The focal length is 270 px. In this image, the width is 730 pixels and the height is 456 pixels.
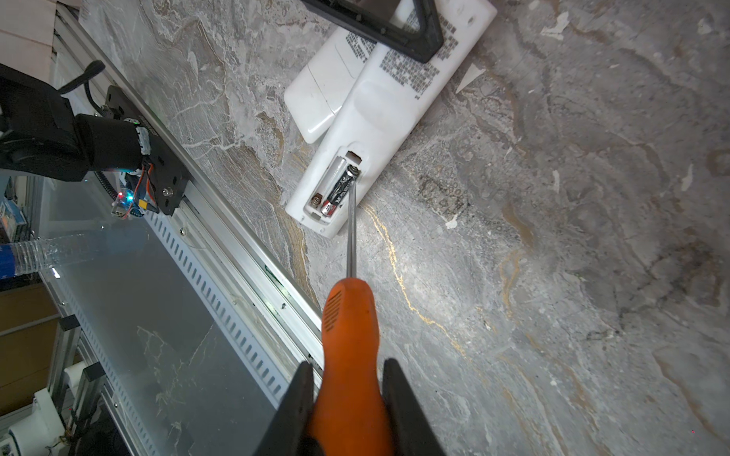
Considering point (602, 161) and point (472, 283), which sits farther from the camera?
point (472, 283)

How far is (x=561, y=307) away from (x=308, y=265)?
0.654 ft

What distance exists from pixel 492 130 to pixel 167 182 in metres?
0.363

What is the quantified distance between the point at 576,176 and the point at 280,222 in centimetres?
23.6

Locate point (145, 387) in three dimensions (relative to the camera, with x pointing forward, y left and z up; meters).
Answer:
(0.432, 0.380, -0.258)

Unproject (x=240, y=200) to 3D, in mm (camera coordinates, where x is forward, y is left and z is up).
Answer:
(285, 140, 29)

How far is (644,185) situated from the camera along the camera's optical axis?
0.159 metres

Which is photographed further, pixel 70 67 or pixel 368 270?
pixel 70 67

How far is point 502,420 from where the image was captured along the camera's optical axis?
0.208 m

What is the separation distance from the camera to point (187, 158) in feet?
1.028

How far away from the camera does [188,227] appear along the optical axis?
326 mm

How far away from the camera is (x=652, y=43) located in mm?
150

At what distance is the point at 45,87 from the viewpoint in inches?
9.27

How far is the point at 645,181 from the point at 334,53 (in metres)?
0.208

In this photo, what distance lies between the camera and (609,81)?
0.158m

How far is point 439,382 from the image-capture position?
0.223 m

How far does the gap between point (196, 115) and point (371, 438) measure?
350 millimetres

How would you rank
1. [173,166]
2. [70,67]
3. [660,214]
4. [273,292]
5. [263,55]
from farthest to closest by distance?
1. [70,67]
2. [173,166]
3. [273,292]
4. [263,55]
5. [660,214]

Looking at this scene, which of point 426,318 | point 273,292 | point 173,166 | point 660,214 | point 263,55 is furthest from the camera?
point 173,166

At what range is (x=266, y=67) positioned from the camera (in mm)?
247

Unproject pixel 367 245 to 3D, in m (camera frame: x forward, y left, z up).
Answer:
(0.231, -0.001, -0.014)

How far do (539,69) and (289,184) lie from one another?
0.207 metres

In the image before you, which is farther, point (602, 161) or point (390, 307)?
point (390, 307)
